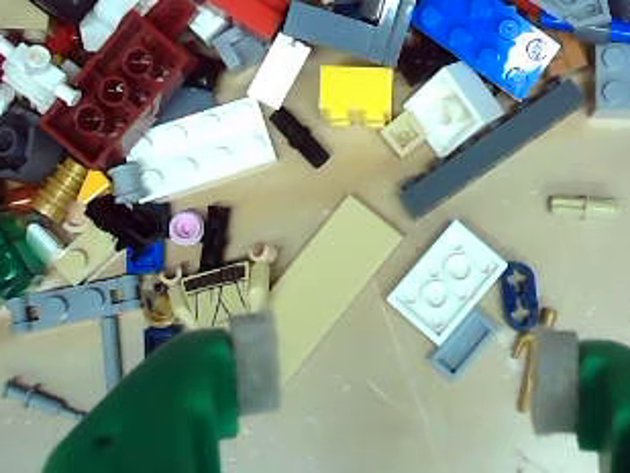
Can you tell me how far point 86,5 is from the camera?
0.756ft

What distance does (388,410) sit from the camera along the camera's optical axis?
25.8 cm

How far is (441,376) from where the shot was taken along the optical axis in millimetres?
254

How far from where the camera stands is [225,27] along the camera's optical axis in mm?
239

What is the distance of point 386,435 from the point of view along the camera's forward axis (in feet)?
0.847

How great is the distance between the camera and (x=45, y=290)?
10.33 inches

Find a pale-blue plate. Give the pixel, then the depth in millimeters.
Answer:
(463, 345), 250 millimeters

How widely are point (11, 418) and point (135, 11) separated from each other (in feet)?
0.488

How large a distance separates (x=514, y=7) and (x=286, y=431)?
0.170 metres

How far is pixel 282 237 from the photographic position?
0.256 m

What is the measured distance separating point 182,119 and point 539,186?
0.127 meters

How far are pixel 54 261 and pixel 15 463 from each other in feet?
0.241

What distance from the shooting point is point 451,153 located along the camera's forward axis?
0.242 meters

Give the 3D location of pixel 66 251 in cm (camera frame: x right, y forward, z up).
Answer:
(-8.3, 25.6, -0.5)

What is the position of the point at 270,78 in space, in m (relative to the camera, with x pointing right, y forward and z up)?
(-0.015, 0.241, 0.054)
